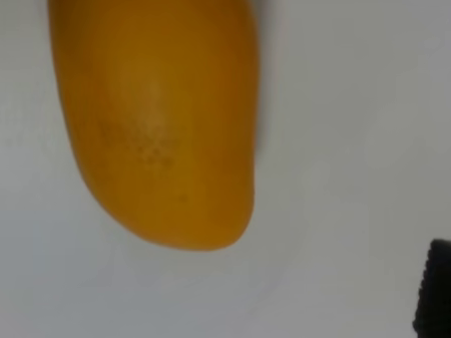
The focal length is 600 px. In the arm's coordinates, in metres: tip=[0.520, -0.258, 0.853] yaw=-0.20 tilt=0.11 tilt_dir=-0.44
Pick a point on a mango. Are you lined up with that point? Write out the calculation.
Mango: pixel (153, 70)
Spot straight below the gripper: (152, 154)
Gap right in the image: about 0.001 m
Gap up in the image: about 0.026 m
Image right, in the arm's axes = (cos(yaw), sin(yaw)) = (cos(-0.20), sin(-0.20)) = (0.980, -0.199)
Image up, in the arm's axes = (-sin(yaw), cos(yaw)) = (0.199, 0.980)
Move = gap right * image right + gap up * image up = 0.001 * (0.980, -0.199) + 0.026 * (0.199, 0.980) = (0.006, 0.025) m
New position = tip + move = (0.520, -0.258) + (0.006, 0.025) = (0.526, -0.233) m
Length of the move = sqrt(0.006^2 + 0.025^2) = 0.026 m
Lined up (within 0.02 m)? 0.026 >= 0.02, so no
